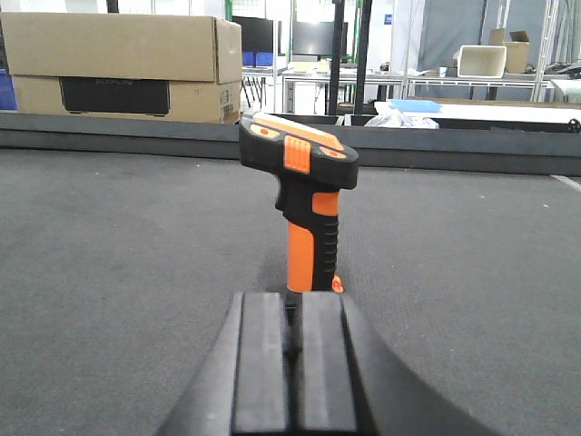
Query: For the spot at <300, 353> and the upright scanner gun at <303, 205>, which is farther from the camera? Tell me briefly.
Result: Farther: the upright scanner gun at <303, 205>
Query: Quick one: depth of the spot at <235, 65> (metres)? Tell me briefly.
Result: Roughly 1.153 metres.
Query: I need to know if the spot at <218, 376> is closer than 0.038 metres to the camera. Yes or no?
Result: No
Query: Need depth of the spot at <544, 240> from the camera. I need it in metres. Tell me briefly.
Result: Roughly 0.608 metres.
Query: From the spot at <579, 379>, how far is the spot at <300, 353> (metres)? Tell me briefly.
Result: It's about 0.357 metres.
